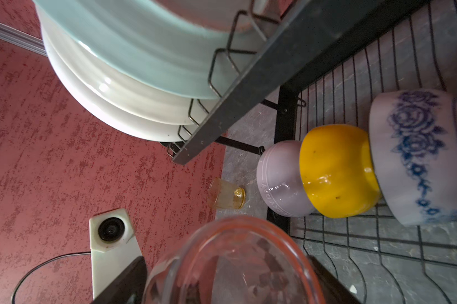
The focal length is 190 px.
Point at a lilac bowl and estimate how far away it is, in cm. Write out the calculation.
Location: (279, 184)
Endpoints: (275, 144), (291, 216)
Size in pixels = sqrt((291 - 275)**2 + (216 - 144)**2) = 74 px
Actual size ~ 10.2 cm
Distance from the camera = focal length * actual size / size in pixels = 190 * 10.2 / 74 = 26.2 cm
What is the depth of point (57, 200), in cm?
57.4
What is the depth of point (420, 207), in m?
0.137
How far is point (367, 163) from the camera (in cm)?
18.3
